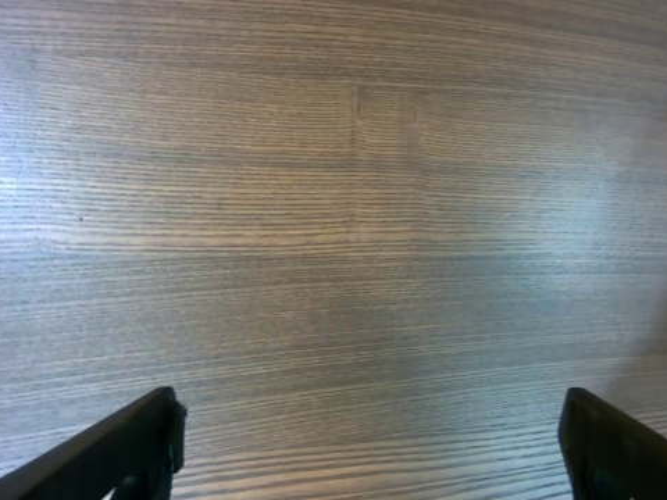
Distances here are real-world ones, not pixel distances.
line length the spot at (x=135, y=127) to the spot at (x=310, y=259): 11.6 cm
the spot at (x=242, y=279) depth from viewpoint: 26.2 cm
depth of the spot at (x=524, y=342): 30.4 cm
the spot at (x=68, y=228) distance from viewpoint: 24.3 cm
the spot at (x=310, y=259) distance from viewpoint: 26.9 cm
